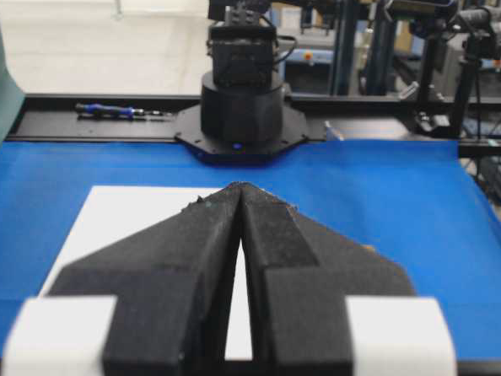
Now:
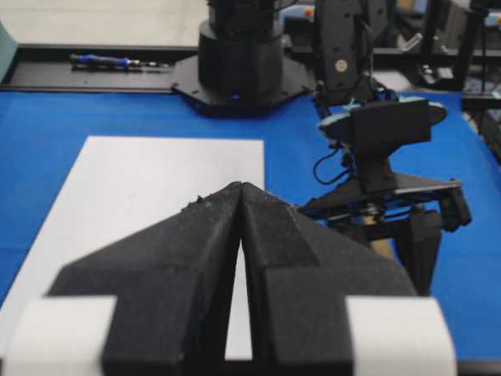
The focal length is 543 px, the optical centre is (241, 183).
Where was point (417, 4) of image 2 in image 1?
[414, 47]
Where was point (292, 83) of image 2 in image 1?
[292, 131]
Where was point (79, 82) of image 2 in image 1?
[85, 131]
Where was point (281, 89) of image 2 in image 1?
[281, 138]
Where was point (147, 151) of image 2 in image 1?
[150, 200]
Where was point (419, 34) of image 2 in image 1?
[415, 83]
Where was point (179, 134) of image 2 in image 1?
[181, 183]
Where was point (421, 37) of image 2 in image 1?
[417, 85]
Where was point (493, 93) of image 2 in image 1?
[489, 140]
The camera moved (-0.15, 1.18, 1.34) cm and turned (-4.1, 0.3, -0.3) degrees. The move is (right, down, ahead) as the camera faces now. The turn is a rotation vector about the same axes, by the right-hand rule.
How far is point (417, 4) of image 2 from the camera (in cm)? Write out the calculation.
Same point in image 1: (414, 47)
Lens distortion: small
Corrected for the turn = (414, 47) rotated by (4.1, -0.3, 0.3) degrees = (415, 6)
Shift in x = 415 − 417 = -2 px, too small to triangulate
Estimated depth ≈ 370.3 cm
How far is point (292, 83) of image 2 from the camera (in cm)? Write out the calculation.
Same point in image 1: (292, 131)
Lens distortion: small
Corrected for the turn = (292, 131) rotated by (4.1, -0.3, 0.3) degrees = (290, 92)
Shift in y = 92 − 83 = 9 px, too small to triangulate
Estimated depth ≈ 78.8 cm
